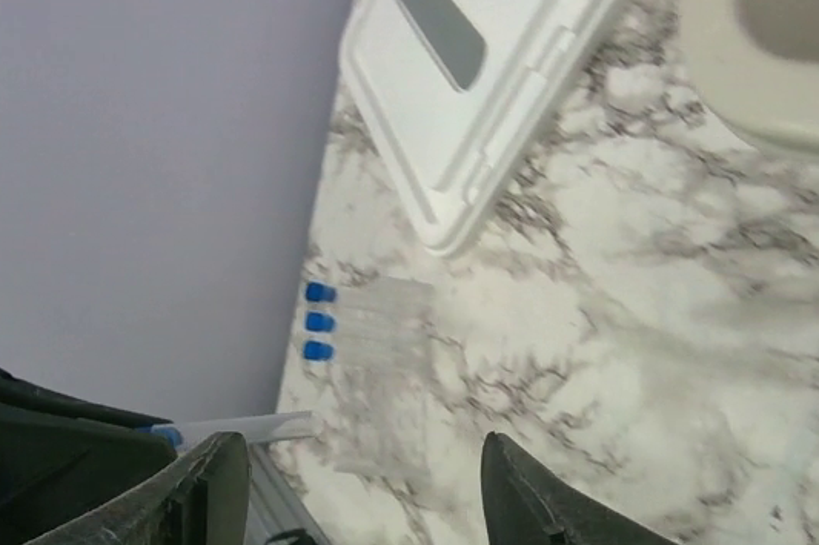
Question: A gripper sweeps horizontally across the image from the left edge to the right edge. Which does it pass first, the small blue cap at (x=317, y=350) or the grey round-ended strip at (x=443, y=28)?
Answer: The small blue cap.

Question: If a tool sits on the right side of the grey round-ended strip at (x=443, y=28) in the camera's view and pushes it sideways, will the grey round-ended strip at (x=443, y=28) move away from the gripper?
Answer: No.

